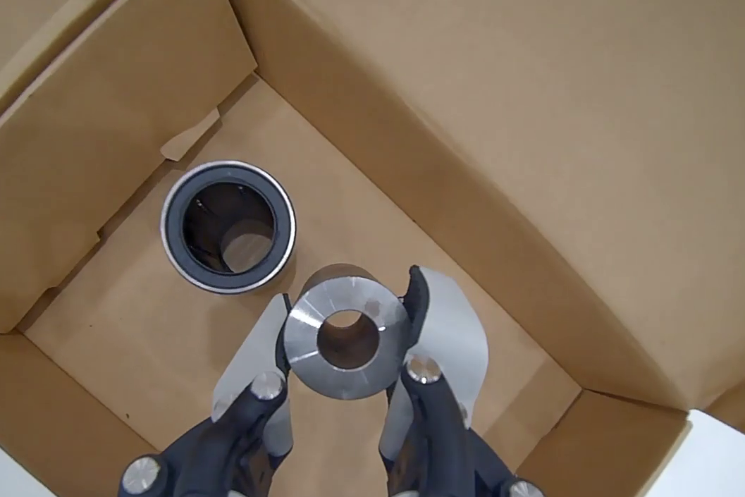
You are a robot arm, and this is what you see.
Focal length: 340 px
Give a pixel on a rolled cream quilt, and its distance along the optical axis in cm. Not found.
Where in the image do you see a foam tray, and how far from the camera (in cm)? Not in view.
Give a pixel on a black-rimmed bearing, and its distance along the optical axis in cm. (173, 230), 13 cm
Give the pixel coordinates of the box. (457, 114)
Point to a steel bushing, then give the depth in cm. (304, 332), 11 cm
